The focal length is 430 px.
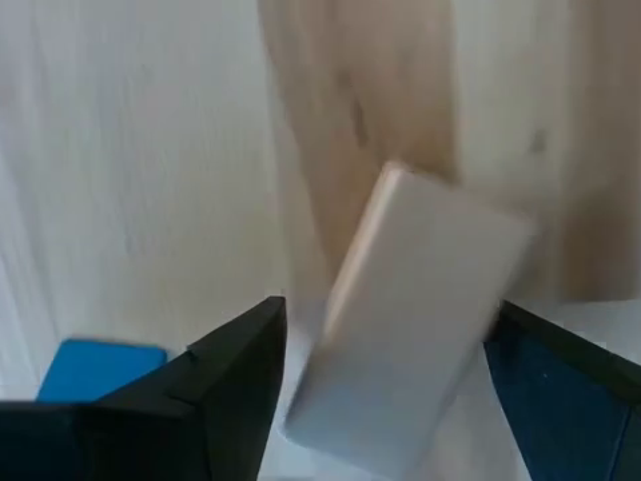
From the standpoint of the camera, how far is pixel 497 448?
0.115 meters

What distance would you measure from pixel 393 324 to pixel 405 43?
0.209 feet

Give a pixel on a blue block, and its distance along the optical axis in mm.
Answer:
(96, 368), 120 mm

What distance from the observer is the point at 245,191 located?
11.0cm

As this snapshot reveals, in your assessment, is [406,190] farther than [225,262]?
No

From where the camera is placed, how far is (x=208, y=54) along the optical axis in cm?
10.5

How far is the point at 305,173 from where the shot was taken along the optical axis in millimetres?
108

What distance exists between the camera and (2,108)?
0.375 ft

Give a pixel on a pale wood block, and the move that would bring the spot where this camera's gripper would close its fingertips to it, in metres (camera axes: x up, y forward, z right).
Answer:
(403, 314), offset (0.005, -0.021, -0.001)

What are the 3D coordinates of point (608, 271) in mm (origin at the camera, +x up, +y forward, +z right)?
(-8, 102, 72)

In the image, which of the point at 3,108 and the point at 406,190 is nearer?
the point at 406,190

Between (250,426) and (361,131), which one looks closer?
(250,426)

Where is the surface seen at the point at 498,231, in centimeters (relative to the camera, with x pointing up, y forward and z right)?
(0.2, 8.2, 3.5)

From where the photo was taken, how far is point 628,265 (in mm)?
101

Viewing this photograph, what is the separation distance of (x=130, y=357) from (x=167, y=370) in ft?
0.194

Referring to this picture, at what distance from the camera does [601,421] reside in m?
0.061

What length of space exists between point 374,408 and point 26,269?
10.0 centimetres

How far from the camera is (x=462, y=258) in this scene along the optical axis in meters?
0.084

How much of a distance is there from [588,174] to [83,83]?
0.409 ft
